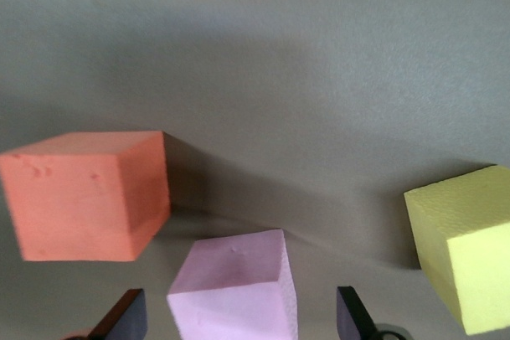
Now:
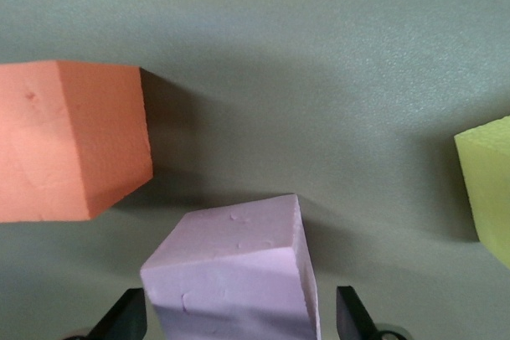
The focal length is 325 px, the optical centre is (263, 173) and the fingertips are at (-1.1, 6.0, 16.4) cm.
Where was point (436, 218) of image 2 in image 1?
[389, 251]
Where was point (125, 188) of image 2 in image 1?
[152, 230]
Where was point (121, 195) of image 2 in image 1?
[150, 236]
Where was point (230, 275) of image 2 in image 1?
[234, 299]
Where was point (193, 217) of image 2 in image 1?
[202, 246]
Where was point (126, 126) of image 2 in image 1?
[153, 182]
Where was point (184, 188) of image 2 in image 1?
[193, 218]
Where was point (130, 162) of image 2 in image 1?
[155, 208]
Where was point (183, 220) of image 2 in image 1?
[194, 248]
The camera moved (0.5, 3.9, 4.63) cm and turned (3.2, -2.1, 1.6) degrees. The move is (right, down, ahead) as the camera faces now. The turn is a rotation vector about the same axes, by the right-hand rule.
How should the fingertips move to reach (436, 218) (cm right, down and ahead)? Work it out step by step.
In image 1: (389, 251)
Lens distortion: small
Without the rotation = (389, 251) rotated by (-3.2, 2.1, -1.6) degrees = (407, 268)
Shift in y = 268 - 218 = 50 px
Pixels from centre = 268 - 173 = 95 px
Depth = (focal length * move down - pixels from centre * move ahead) / shift = (325 * 3.9 - 95 * 4.63) / 50 = (1267.5 - 439.85) / 50 = 827.65 / 50 = 16.6 cm
Right of the camera = (x - centre x) * depth / focal length = (436 - 263) * 16.6 / 325 = 8.8 cm
Down from the camera = (y - centre y) * depth / focal length = (218 - 173) * 16.6 / 325 = 2.3 cm
From the fingertips = (right, down, depth) - fingertips = (8.8, 2.3, 16.6) - (-1.1, 6.0, 16.4) = (9.9, -3.7, 0.2) cm
Between the fingers? no
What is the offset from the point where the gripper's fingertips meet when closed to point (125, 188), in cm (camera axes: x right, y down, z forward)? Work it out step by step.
In image 1: (152, 230)
Lens distortion: small
Without the rotation = (152, 230) rotated by (-3.2, 2.1, -1.6) degrees = (166, 251)
Shift in y = 251 - 188 = 63 px
Pixels from centre = 251 - 173 = 78 px
Depth = (focal length * move down - pixels from centre * move ahead) / shift = (325 * 3.9 - 78 * 4.63) / 63 = (1267.5 - 361.14) / 63 = 906.36 / 63 = 14.4 cm
Right of the camera = (x - centre x) * depth / focal length = (125 - 263) * 14.4 / 325 = -6.1 cm
Down from the camera = (y - centre y) * depth / focal length = (188 - 173) * 14.4 / 325 = 0.7 cm
From the fingertips = (right, down, depth) - fingertips = (-6.1, 0.7, 14.4) - (-1.1, 6.0, 16.4) = (-5.0, -5.3, -2.0) cm
Between the fingers? no
